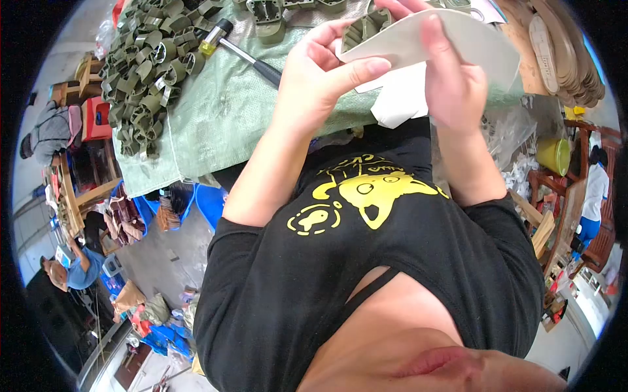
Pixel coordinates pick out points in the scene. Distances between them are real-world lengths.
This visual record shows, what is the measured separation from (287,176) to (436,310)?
22.5 centimetres

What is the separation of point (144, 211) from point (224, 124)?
1.699 m

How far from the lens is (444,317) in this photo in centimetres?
12.8

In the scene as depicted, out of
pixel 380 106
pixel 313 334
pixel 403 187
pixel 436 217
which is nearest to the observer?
pixel 313 334

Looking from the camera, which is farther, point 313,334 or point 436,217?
point 436,217

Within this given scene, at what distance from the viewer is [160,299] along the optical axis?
6.002 ft

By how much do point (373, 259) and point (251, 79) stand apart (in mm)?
347

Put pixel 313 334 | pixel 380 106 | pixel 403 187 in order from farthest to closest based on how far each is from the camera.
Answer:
pixel 380 106 > pixel 403 187 > pixel 313 334

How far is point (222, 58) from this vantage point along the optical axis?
0.282m

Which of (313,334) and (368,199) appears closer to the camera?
(313,334)

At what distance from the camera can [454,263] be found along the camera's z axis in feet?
0.493

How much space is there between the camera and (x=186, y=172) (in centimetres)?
35.4

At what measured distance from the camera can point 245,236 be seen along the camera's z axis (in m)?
0.256

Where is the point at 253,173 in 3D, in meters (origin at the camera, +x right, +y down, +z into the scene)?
(-0.086, -0.031, 0.247)

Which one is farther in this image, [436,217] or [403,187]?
[403,187]

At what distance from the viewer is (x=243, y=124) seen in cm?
32.8

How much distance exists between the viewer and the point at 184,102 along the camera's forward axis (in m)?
0.317

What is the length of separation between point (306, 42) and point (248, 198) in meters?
0.207

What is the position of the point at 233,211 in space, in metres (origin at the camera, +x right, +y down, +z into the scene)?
(-0.135, 0.021, 0.289)

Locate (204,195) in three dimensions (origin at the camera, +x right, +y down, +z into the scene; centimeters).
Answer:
(-72.4, -1.8, 109.8)

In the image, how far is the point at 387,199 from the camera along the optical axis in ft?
0.734

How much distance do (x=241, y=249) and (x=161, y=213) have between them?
1349 millimetres

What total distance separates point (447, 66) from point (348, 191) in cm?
18.8
